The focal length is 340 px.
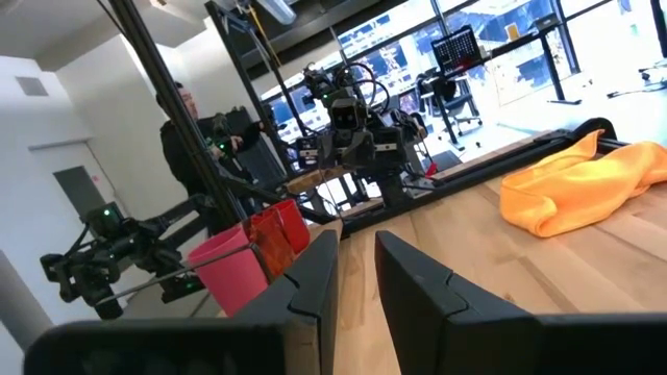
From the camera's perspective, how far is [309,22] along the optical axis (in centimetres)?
430.9

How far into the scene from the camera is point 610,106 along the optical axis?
3.549 m

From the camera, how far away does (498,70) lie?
14.029 feet

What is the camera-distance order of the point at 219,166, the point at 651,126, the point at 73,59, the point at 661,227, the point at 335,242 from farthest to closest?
1. the point at 73,59
2. the point at 651,126
3. the point at 219,166
4. the point at 661,227
5. the point at 335,242

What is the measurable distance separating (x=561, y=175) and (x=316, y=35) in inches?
172.63

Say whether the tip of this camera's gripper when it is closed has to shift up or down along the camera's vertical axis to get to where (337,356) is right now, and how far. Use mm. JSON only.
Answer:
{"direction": "down", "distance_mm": 186}

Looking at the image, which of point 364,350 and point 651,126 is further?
point 651,126

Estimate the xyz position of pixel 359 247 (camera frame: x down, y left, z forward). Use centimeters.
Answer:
(12.1, -5.6, 68.1)

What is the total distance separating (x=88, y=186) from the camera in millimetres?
3889

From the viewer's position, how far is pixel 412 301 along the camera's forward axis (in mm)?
76

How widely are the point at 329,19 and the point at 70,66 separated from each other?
10.374ft

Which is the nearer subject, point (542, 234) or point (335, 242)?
point (335, 242)

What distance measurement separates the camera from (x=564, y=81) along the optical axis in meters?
4.245

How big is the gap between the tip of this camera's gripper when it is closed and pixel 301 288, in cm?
4.5

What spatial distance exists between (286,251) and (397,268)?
51.2cm

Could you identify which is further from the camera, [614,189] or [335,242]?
[614,189]

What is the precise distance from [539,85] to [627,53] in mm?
1036

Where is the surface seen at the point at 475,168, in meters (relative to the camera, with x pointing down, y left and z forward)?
(-0.043, -0.330, 0.770)

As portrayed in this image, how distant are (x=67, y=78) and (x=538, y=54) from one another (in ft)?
18.874

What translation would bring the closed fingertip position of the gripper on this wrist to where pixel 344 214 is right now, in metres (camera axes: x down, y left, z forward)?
(0.051, -0.024, 0.770)

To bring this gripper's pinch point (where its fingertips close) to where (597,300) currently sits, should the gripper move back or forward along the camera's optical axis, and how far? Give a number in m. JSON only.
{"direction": "forward", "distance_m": 0.211}

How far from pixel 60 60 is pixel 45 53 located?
6.40 inches

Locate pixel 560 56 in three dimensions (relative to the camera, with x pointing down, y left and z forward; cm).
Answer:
(-163.0, -286.4, 418.3)

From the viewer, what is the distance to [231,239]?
1.375 ft

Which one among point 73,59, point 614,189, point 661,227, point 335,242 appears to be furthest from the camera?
point 73,59

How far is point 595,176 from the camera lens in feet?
1.537

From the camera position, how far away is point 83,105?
4048 mm
